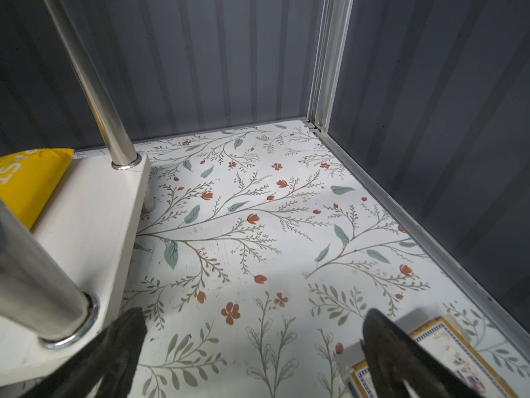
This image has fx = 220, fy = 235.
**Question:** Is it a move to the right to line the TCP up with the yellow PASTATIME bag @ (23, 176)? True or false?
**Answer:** false

